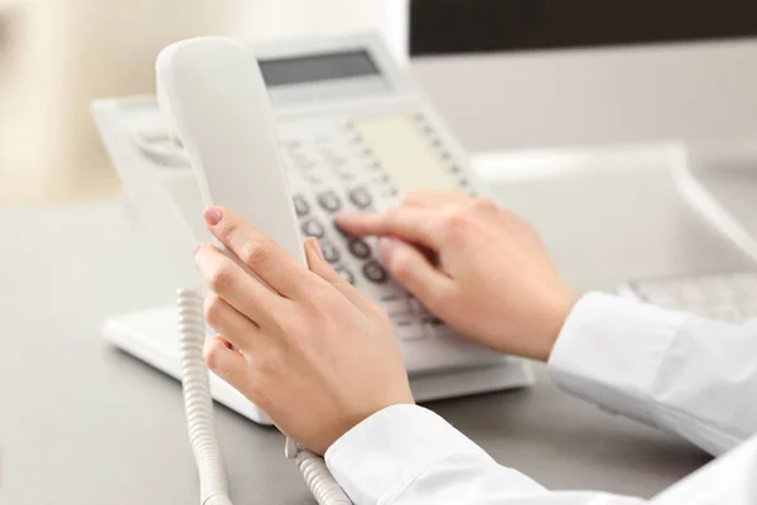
camera range to the telephone keypad seen at (358, 188): 88.8 cm.
more distant: the spot at pixel (361, 318) or the white telephone: The white telephone.
the telephone base distance to camera: 85.8 cm.
the spot at pixel (681, 46) vs the spot at pixel (660, 351) nearer camera: The spot at pixel (660, 351).
sensor-to-spot at pixel (562, 249) distance: 108.6 cm.
the white telephone seen at (323, 172) / the telephone keypad seen at (358, 188) distance: 2.0 cm.
